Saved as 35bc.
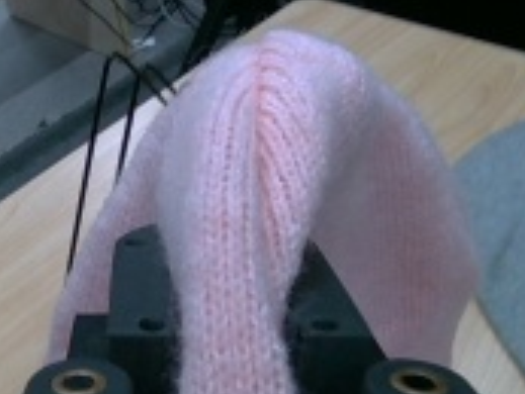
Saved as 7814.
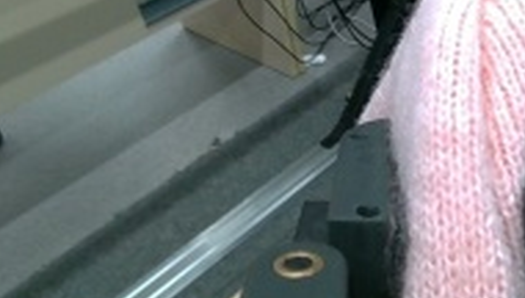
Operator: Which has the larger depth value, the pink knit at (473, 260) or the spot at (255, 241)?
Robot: the spot at (255, 241)
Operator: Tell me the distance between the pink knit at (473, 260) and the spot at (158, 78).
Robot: 72.3 inches
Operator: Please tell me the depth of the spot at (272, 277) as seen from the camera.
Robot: 2.8 inches
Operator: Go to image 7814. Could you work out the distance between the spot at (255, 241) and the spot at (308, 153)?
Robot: 11.0 inches
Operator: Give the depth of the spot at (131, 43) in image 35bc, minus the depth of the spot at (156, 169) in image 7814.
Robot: 10.2 inches
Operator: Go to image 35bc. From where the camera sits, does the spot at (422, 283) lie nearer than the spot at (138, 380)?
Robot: no
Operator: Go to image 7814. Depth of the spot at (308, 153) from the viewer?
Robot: 57.8 inches
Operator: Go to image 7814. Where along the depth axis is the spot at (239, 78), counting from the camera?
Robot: 70.2 inches
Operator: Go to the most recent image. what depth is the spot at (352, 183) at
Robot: 3.5 inches
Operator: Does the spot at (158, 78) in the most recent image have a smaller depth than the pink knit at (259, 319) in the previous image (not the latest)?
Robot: no
